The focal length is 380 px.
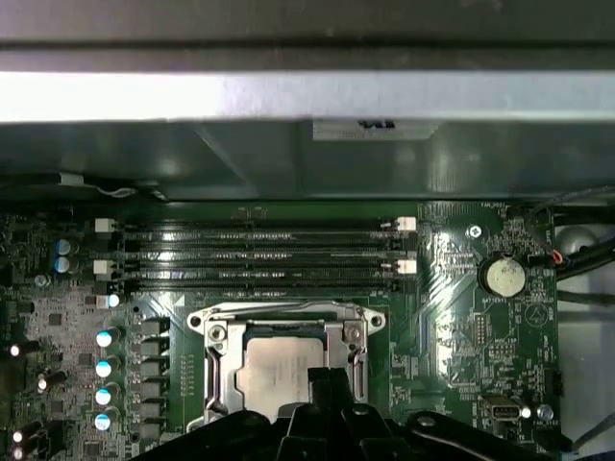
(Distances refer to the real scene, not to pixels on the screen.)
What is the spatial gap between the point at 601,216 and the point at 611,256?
0.96 inches

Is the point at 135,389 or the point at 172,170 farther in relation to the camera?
the point at 135,389

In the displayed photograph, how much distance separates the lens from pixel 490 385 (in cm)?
19.7

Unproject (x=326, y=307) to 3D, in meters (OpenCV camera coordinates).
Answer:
(0.011, 0.038, 0.196)

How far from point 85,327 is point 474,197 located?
0.214 m

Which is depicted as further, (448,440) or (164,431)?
(164,431)

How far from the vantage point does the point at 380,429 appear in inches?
3.98

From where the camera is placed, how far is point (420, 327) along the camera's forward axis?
198 mm

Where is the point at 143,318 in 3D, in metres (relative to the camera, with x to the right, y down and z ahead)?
(-0.085, 0.044, 0.199)

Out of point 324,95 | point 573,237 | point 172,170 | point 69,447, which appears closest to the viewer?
point 324,95

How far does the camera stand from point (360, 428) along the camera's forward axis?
4.02 inches

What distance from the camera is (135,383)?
196 millimetres

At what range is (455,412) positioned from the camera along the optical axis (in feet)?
0.645

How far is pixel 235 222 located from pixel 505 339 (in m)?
0.154

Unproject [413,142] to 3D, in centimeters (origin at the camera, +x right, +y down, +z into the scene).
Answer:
(2.9, -2.5, 10.4)

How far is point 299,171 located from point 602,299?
19.6 cm

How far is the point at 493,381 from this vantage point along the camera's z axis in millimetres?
197

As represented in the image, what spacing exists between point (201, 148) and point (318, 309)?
112mm

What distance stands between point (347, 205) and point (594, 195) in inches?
5.08

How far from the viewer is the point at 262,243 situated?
0.652 ft

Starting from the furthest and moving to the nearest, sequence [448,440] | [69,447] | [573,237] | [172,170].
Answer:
[573,237]
[69,447]
[172,170]
[448,440]

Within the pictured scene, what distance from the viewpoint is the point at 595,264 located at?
0.208m

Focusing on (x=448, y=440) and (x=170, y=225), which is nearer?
(x=448, y=440)
